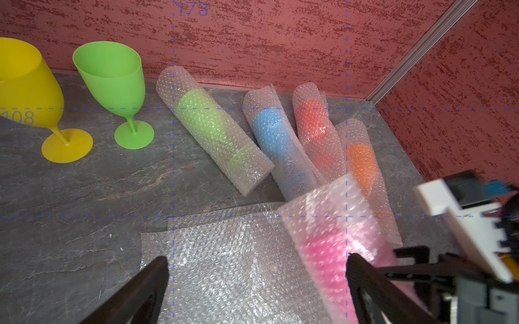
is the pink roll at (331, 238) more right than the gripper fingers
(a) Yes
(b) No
a
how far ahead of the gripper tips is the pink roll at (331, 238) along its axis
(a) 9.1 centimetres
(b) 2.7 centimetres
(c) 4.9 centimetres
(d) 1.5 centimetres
a
